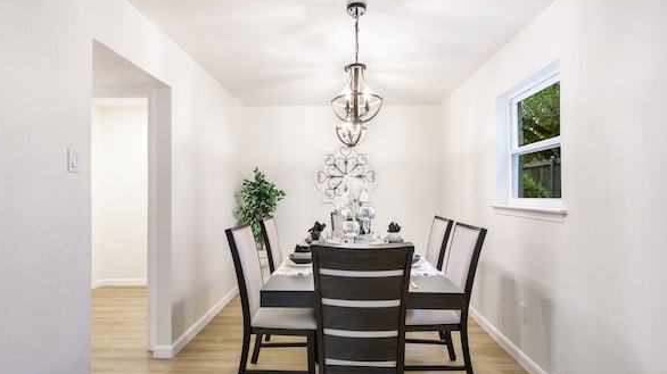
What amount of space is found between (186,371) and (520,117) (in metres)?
3.25

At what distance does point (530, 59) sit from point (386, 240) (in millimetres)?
1727

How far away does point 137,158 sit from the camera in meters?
5.28

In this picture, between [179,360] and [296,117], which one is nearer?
[179,360]

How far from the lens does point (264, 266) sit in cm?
527

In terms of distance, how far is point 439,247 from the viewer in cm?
326

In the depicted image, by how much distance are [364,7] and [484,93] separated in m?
1.79

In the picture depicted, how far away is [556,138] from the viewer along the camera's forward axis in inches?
103

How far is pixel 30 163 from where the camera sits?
5.50 ft

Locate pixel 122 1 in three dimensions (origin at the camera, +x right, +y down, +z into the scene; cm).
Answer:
(-128, -112, 240)

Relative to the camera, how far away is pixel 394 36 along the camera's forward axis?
9.87 ft

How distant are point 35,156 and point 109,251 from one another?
4093 millimetres

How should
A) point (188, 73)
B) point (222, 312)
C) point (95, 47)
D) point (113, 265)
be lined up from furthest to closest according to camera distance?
point (113, 265) > point (222, 312) > point (188, 73) > point (95, 47)

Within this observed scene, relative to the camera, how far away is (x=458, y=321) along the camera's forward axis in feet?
8.02

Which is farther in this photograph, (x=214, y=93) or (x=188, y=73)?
(x=214, y=93)

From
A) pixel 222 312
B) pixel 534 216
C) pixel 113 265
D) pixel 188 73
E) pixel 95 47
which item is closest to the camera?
pixel 95 47

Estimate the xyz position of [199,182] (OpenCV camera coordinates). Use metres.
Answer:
(-1.27, -0.04, 3.72)

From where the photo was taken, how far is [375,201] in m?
5.33

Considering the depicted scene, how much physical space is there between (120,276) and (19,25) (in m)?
4.40

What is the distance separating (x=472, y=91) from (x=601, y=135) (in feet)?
6.97

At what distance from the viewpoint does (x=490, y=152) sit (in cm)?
356

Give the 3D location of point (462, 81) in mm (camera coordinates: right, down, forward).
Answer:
(1380, -1130, 4232)

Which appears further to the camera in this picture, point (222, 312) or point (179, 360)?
point (222, 312)
